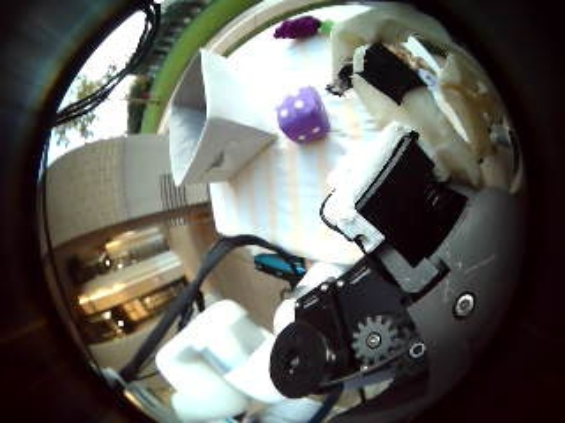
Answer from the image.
Prompt: In terms of depth, which comes first from the camera: the striped bench near (263, 191) or the white container near (212, 124)?
Response: the white container

Prompt: Tell me how far into the scene the surface at (306, 201) sits, measured from the camera.
Response: approx. 0.267 m

Prompt: Find how much deeper the surface at (212, 281) is than the surface at (301, 200) in this image.
Response: approx. 2.578 m

Prompt: How far away from the viewer does the surface at (242, 254) sit?
Response: approx. 1.780 m

Prompt: Is the gap between the camera and the surface at (283, 152) smaller than 0.2 m?
Response: no

